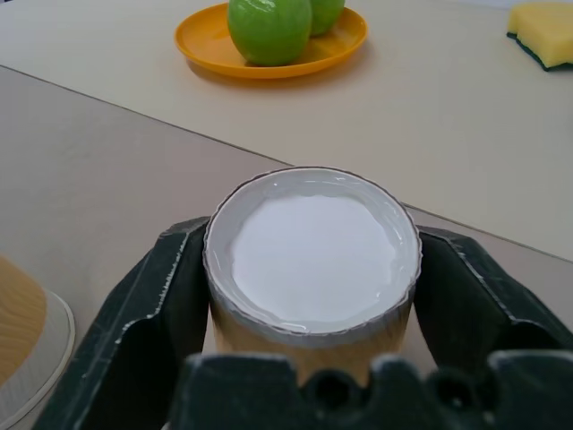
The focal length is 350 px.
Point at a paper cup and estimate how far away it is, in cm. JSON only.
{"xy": [313, 254], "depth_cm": 8.6}
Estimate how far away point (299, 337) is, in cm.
7.0
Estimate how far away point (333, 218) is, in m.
0.093
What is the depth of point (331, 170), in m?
0.103
